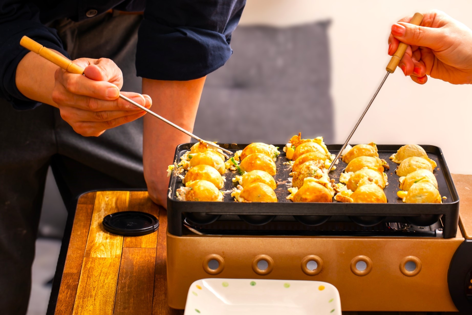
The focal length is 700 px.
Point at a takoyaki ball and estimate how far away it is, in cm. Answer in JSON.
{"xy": [199, 191], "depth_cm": 64.5}
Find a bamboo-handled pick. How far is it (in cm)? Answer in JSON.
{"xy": [80, 70], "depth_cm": 66.6}
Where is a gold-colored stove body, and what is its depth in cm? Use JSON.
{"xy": [332, 271], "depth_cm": 64.2}
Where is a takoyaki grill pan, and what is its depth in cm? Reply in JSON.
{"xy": [318, 212], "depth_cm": 62.0}
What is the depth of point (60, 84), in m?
0.72
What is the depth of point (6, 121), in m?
0.97
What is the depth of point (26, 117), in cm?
97.9
